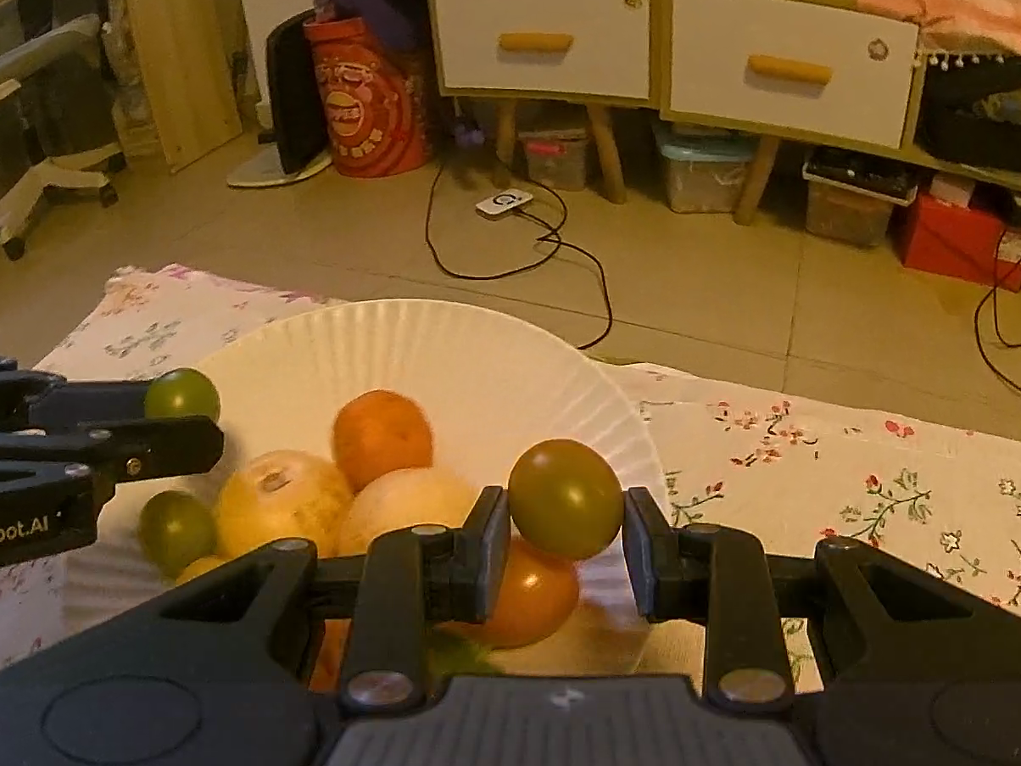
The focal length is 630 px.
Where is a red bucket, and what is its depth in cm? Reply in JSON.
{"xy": [374, 99], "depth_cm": 112.7}
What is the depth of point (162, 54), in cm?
125.3
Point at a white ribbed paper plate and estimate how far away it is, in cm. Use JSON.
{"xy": [496, 383], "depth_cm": 24.2}
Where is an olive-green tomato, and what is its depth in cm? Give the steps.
Pixel: (562, 486)
Edge pixels: (565, 438), (565, 557)
Span in the image = 557 - 438 = 119 px
Real span ≈ 2.7 cm
Distance = focal length * real span / span in the image = 630 * 2.7 / 119 = 14.3 cm
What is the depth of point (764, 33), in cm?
77.7
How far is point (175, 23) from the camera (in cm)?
125.0
